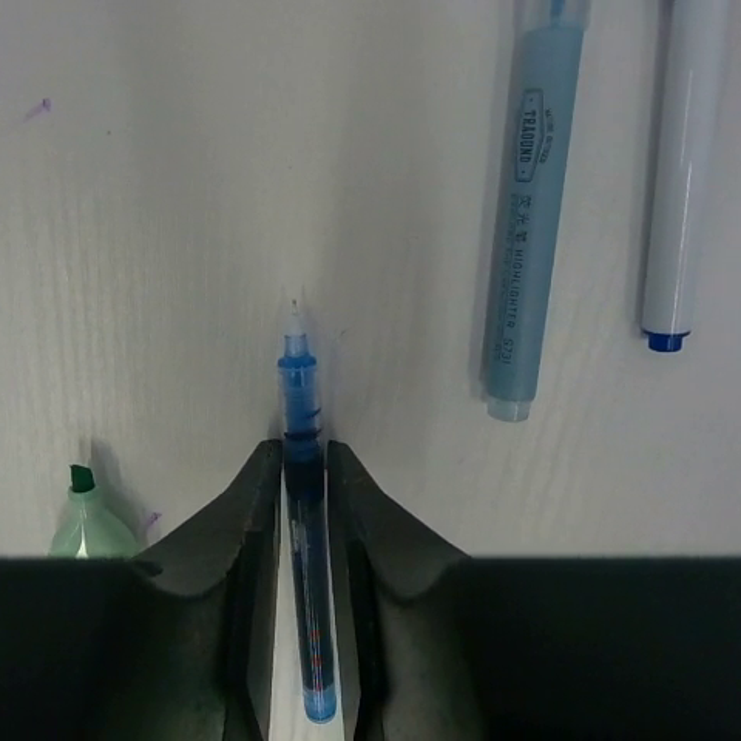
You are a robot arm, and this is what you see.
Moving the blue cap at <663, 343> over to the green cap at <82, 482> requires a horizontal shift in the frame to the left.
For the green cap at <82, 482> to get to the white pen at <697, 47>, it must be dragged across the image to the right.
Going from the light blue pen at <548, 50> to the white pen at <697, 47> in camera left/right, up/down and forward/back terms: 29 mm right, 1 mm up and 0 mm back.
